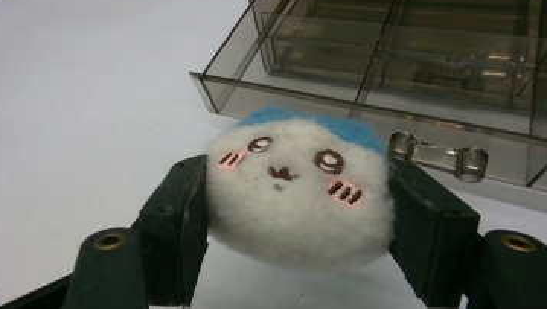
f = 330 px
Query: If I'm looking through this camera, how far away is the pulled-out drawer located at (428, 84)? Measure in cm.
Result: 18.3 centimetres.
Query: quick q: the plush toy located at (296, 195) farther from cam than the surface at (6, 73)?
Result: No.
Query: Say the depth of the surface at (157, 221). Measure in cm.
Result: 6.8 centimetres.
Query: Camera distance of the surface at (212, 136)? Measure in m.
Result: 0.217 metres.
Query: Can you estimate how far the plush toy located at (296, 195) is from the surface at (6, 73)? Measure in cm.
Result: 35.8 centimetres.
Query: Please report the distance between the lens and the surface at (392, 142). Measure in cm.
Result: 13.4 centimetres.
